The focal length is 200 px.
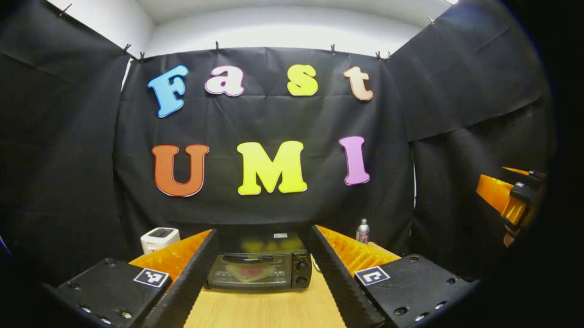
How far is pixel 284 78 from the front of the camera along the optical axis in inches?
40.96

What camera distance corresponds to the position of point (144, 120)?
836 millimetres

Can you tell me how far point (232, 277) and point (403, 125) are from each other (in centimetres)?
132.1

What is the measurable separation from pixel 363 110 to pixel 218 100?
0.86 m

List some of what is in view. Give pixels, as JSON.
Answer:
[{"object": "wooden table", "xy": [254, 322]}]

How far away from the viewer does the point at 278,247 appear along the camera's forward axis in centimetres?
56.3

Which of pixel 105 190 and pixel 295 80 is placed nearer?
pixel 105 190

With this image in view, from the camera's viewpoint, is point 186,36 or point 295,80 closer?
point 295,80

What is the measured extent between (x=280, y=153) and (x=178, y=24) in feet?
6.82

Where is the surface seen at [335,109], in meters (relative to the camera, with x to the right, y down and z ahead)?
(0.261, -0.352, 1.063)

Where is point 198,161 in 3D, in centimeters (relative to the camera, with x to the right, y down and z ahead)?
(-46.9, -0.7, 89.7)

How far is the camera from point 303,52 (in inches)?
42.56

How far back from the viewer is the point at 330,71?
1102 mm

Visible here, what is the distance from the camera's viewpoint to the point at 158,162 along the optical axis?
83.7 cm

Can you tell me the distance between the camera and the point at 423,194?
1.02 m

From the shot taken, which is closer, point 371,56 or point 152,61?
point 152,61

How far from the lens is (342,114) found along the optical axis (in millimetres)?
1068

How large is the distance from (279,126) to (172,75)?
75.5 cm
